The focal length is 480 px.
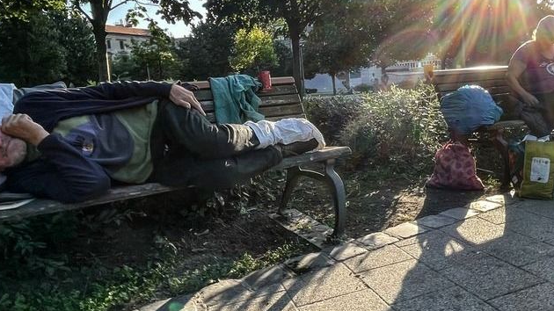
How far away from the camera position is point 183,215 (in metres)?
4.04

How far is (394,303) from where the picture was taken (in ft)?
8.17

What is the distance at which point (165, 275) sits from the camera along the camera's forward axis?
10.8ft

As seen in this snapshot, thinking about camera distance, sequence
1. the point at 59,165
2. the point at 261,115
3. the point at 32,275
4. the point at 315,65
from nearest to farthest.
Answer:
the point at 59,165 → the point at 32,275 → the point at 261,115 → the point at 315,65

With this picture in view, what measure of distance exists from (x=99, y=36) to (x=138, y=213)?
21.8 feet

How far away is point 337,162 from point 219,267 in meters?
3.23

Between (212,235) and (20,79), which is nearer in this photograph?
(212,235)

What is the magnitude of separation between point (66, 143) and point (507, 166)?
3661mm

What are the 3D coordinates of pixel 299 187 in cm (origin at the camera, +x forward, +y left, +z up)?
(533, -28, -35)

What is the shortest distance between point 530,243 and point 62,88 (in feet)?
11.1

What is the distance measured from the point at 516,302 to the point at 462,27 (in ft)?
105

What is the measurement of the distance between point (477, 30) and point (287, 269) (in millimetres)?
31725

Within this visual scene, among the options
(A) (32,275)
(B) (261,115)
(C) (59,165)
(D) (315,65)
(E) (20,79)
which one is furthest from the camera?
(D) (315,65)

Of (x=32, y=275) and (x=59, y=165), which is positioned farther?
(x=32, y=275)

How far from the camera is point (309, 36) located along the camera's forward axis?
17.8m

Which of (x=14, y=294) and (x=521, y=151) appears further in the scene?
(x=521, y=151)

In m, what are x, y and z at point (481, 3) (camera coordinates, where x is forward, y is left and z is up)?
(30.03, -13.69, 10.21)

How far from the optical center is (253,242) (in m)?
3.78

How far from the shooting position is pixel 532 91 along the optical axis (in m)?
4.57

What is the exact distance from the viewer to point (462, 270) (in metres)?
2.78

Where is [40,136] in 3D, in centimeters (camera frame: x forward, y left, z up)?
(287, 128, 11)

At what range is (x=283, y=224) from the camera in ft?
13.3

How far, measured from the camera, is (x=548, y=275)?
2.55m
